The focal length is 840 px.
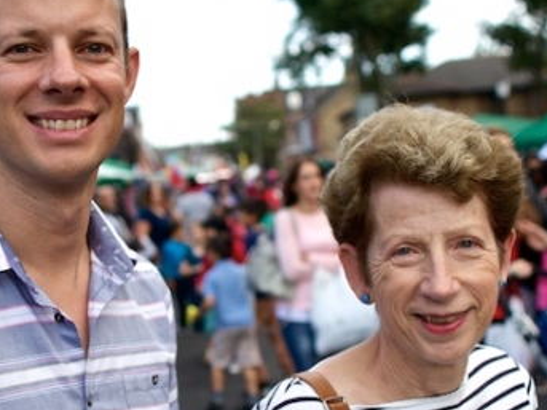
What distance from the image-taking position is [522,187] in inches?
65.4

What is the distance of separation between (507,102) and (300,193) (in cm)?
5839

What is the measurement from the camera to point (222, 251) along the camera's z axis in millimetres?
8274

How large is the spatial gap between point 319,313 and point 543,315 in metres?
1.26

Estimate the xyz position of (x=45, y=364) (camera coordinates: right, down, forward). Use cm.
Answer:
(-38, 27, 138)

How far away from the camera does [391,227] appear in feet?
5.09

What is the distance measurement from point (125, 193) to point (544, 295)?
49.0ft

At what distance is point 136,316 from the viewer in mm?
1624

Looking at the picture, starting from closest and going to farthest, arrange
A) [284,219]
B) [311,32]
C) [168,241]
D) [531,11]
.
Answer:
[284,219], [168,241], [531,11], [311,32]

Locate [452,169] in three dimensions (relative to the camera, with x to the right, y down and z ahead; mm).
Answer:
(312, -59, 1510)

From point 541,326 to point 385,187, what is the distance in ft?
11.5

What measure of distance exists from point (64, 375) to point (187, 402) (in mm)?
6953

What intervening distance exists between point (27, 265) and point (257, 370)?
6656 millimetres

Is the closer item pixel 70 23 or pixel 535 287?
pixel 70 23

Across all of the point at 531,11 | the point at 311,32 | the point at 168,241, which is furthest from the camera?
the point at 311,32

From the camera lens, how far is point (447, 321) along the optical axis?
1.51 m

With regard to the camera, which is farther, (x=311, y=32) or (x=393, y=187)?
(x=311, y=32)

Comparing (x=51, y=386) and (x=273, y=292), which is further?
(x=273, y=292)

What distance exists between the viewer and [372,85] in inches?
1732

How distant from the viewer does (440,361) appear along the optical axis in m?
1.49

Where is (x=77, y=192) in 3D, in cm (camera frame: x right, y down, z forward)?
(-35, -2, 149)

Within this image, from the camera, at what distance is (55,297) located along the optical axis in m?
1.50

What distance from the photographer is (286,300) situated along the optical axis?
600 centimetres
